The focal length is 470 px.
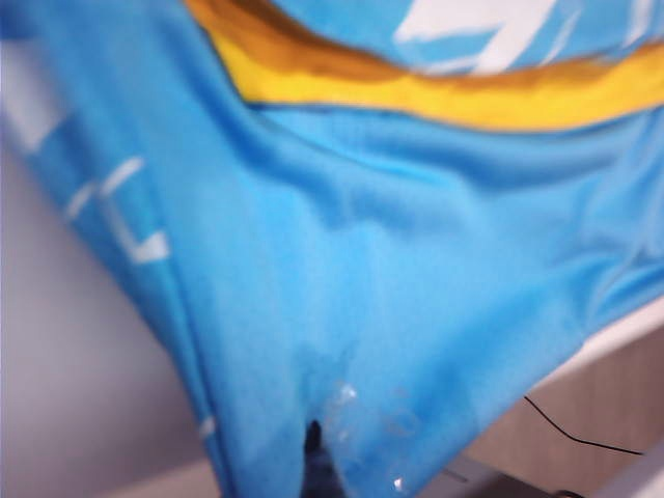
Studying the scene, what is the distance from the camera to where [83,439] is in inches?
4.72

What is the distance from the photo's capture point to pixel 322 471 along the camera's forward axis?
0.082m

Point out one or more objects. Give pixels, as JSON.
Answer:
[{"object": "soccer jersey", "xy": [394, 301]}]

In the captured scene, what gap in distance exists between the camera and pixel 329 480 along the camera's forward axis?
3.05 inches

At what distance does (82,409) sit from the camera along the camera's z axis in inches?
4.73
